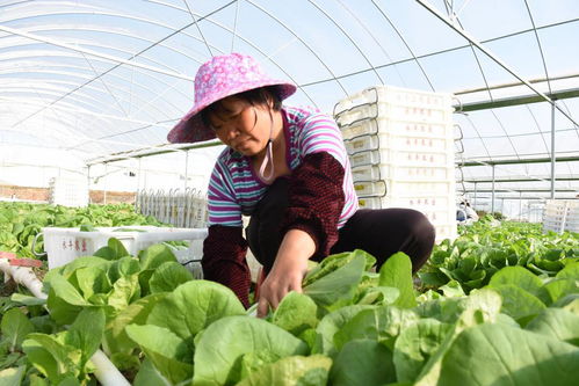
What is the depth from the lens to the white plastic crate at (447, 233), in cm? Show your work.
Edge pixels: (435, 234), (457, 234)
True span parallel to the image plane ≈ 20.2 cm
Apparent span = 457 − 435 = 22 px
Focal length ≈ 460 px
Distance = focal length × true span ÷ apparent span = 460 × 20.2 ÷ 22 = 422.4 cm
